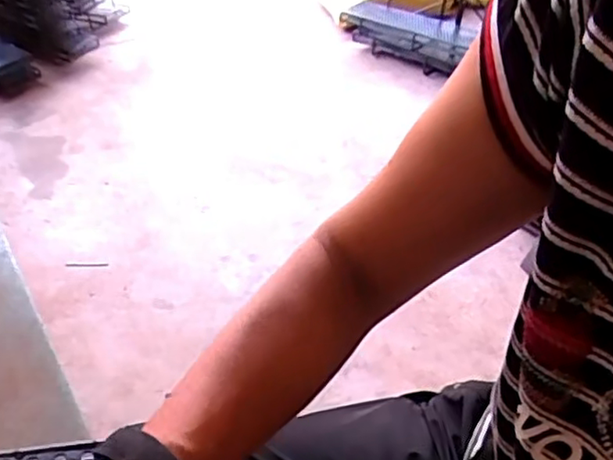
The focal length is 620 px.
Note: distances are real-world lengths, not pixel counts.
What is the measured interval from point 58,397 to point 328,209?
3.828ft

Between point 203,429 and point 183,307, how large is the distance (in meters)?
1.024

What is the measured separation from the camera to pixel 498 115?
29.3 cm

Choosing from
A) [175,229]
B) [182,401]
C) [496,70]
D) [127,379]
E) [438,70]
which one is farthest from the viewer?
[438,70]

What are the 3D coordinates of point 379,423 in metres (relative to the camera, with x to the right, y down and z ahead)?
(0.060, 0.167, 0.550)

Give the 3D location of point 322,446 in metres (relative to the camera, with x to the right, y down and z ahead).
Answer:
(0.012, 0.181, 0.527)

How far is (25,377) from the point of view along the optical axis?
51.0cm

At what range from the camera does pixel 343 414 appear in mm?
566

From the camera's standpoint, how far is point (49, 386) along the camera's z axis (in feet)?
1.660

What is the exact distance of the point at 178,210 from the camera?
1.577 metres

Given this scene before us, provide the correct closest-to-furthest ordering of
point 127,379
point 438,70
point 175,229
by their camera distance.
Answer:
point 127,379
point 175,229
point 438,70

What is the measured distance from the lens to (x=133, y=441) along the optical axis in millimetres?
313

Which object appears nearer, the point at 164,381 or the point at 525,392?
the point at 525,392

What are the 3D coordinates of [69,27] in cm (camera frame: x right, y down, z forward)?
(-77.1, -65.9, 195.9)

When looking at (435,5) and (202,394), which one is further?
(435,5)

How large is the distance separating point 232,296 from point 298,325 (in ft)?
3.296

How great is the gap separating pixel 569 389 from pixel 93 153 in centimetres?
156.6

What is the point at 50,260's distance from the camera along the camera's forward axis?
138.3 centimetres

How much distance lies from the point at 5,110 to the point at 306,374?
172.9 centimetres

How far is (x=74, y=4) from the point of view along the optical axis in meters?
1.965

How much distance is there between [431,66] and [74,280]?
131.7 centimetres

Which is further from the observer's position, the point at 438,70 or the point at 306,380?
the point at 438,70

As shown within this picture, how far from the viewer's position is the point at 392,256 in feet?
1.158
